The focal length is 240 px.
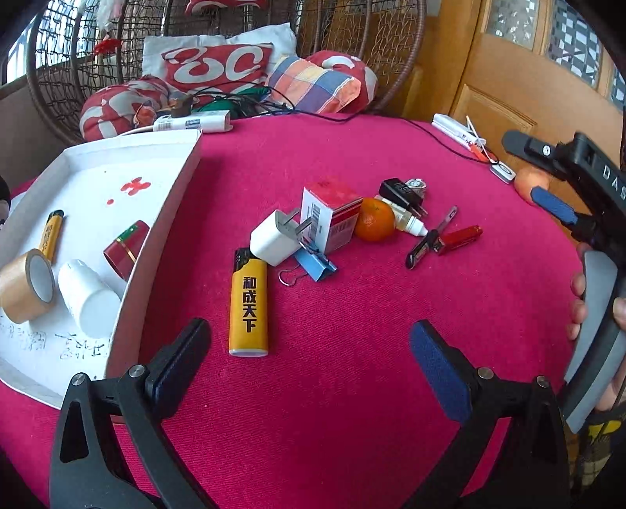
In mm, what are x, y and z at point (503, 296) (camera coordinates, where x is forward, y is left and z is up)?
(187, -200, -42)

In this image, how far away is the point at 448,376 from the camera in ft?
0.223

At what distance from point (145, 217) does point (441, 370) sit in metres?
0.250

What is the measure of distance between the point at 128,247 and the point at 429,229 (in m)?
0.276

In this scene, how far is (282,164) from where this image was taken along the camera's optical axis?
275mm

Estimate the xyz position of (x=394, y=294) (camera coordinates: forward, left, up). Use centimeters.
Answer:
(17.7, -6.5, -3.0)

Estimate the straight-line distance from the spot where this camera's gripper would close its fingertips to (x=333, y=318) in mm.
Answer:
33

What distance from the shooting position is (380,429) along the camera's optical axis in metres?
0.112

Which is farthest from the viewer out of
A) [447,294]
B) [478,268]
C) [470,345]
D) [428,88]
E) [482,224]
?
[428,88]

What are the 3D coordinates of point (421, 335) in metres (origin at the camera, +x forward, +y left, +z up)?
(0.095, -0.050, -0.035)

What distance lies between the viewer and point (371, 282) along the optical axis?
0.182m

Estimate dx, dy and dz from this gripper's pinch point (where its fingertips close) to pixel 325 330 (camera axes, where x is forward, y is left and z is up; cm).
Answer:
(2.2, -1.0, -1.4)

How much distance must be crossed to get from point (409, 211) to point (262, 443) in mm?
237

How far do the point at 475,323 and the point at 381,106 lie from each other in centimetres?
51.1

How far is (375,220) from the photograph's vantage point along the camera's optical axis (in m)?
0.191

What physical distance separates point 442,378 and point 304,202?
5.70 inches

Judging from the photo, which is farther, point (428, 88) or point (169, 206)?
point (428, 88)

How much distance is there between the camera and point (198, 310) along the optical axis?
14.7 centimetres

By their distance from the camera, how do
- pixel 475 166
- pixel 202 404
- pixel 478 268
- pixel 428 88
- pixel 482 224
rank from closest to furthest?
pixel 202 404
pixel 478 268
pixel 482 224
pixel 475 166
pixel 428 88

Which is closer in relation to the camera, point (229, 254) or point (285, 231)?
point (285, 231)

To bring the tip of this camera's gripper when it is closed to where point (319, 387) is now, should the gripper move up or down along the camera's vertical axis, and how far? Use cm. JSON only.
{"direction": "down", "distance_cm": 4.2}

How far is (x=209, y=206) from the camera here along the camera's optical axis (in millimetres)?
212

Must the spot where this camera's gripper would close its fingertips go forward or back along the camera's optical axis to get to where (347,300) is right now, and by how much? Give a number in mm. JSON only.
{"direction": "forward", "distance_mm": 38}

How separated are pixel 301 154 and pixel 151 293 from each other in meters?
0.244

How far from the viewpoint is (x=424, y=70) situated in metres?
0.507

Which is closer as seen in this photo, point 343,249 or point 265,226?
point 265,226

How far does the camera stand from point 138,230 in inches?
5.73
